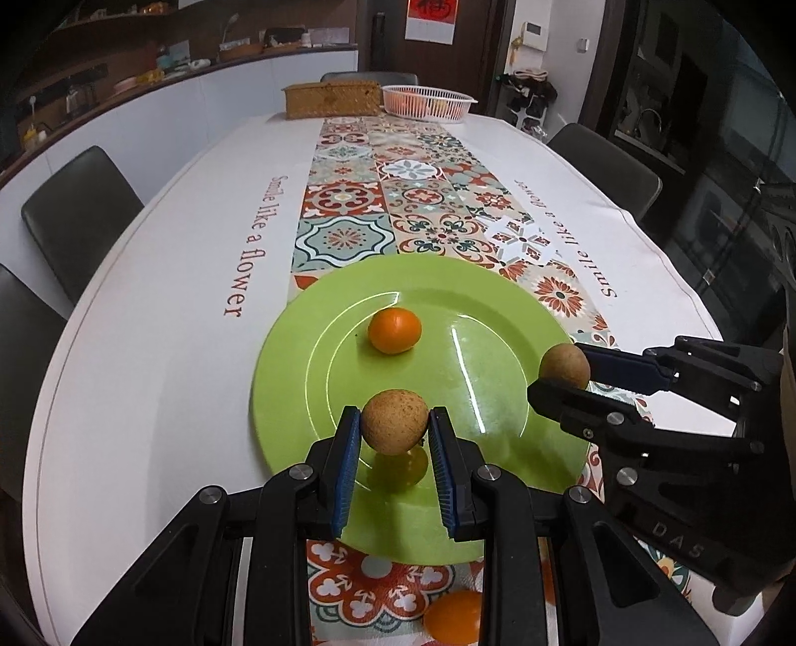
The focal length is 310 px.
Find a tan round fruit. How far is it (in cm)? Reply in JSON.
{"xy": [393, 416], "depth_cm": 11.0}
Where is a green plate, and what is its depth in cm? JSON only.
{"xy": [473, 362], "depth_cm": 20.6}
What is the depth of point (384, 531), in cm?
12.8
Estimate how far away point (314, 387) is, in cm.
18.0
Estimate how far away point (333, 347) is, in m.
0.201
